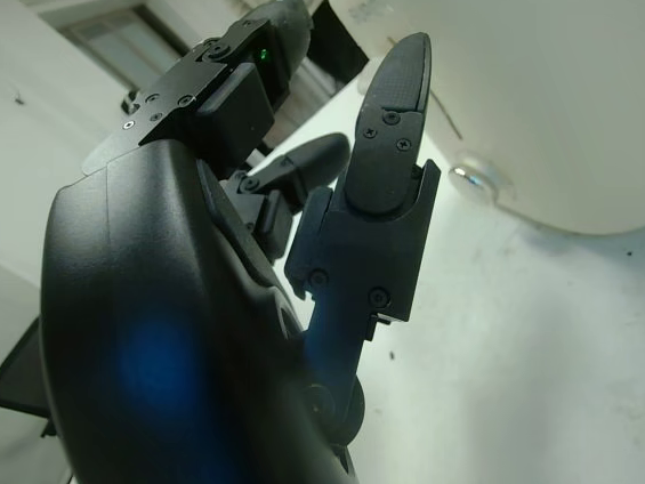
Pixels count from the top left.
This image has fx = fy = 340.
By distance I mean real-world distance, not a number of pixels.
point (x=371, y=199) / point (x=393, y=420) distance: 6 inches
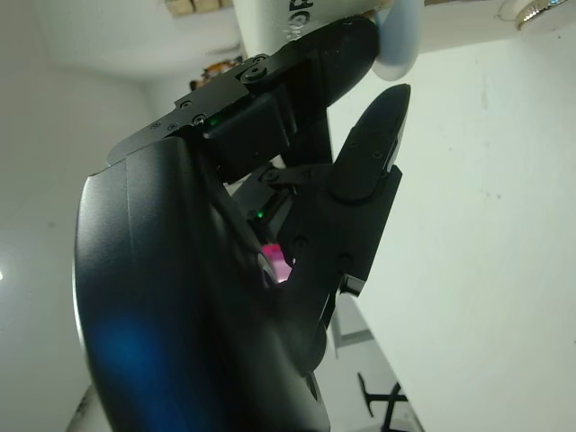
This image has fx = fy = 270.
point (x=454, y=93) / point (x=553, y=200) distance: 4 inches
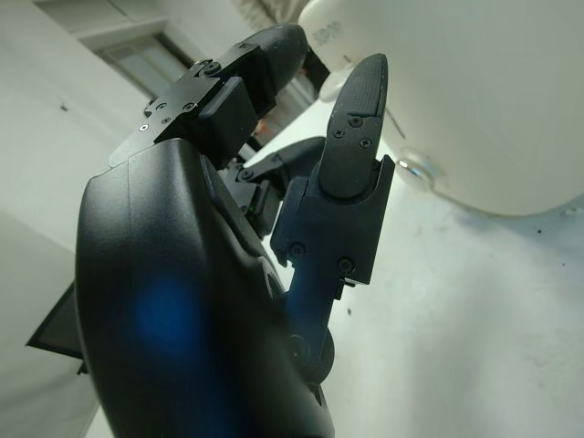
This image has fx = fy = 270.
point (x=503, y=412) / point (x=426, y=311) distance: 2 inches
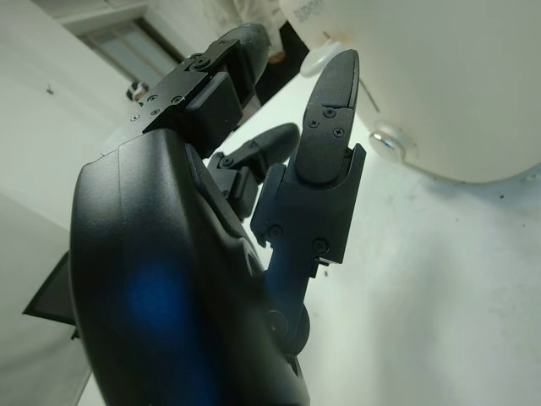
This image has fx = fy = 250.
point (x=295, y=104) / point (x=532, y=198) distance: 16 inches
